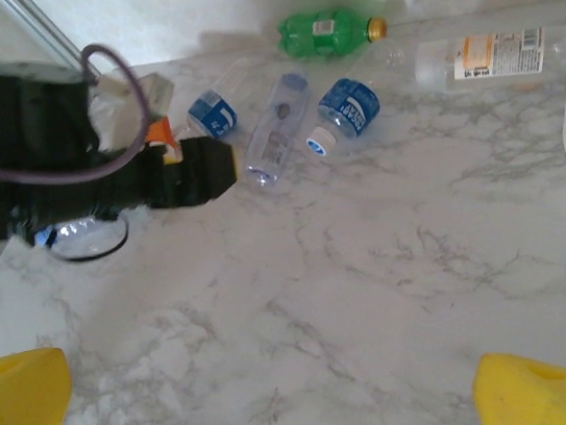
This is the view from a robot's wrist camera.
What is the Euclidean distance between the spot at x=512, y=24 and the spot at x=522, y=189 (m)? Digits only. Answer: 0.243
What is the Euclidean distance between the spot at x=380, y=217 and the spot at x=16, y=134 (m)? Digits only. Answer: 0.350
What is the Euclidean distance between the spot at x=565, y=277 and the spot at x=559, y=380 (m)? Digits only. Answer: 0.344
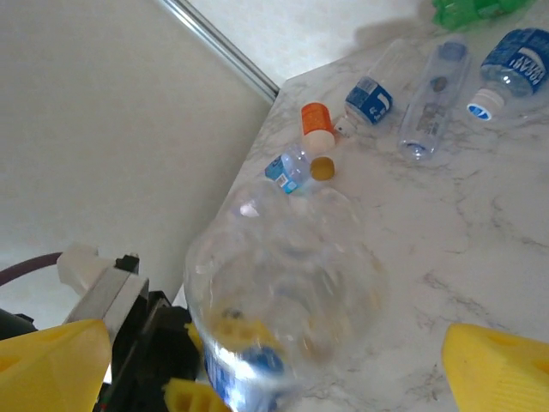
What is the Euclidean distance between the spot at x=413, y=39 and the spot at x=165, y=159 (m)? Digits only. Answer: 0.578
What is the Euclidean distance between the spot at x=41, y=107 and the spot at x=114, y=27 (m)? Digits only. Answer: 0.236
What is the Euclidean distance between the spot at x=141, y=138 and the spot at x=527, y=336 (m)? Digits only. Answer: 0.761
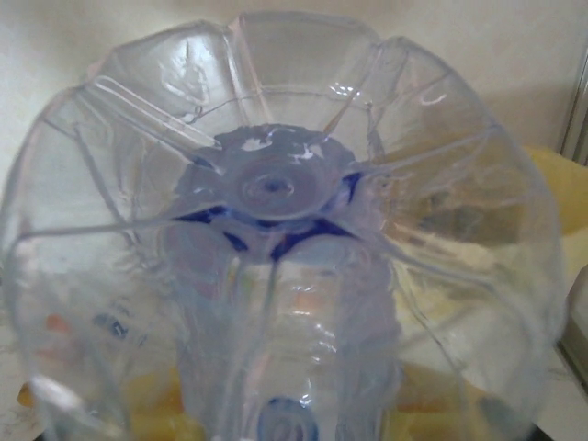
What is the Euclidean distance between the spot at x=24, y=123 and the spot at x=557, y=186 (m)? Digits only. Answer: 0.809
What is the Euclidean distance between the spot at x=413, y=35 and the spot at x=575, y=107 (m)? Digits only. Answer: 0.263
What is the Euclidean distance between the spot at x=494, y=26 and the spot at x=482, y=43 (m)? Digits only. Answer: 0.024
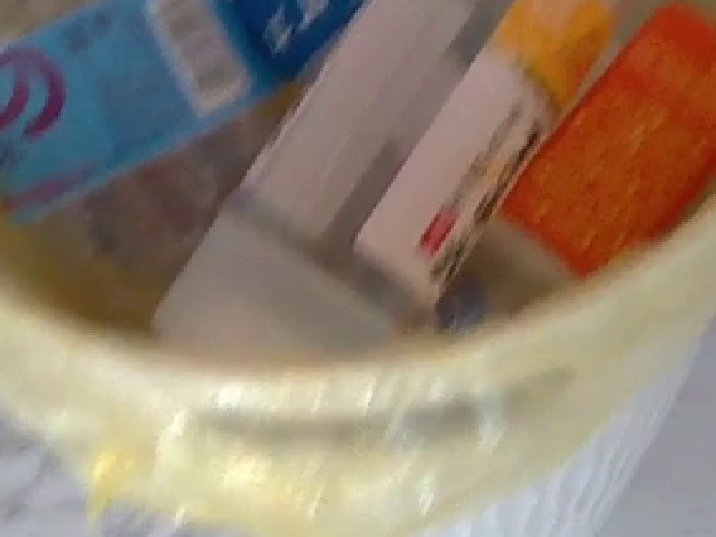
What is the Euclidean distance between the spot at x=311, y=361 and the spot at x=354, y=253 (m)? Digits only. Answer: 0.043
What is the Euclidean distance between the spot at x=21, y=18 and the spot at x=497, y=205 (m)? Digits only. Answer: 0.154
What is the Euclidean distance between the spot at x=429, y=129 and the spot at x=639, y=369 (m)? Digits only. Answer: 0.069
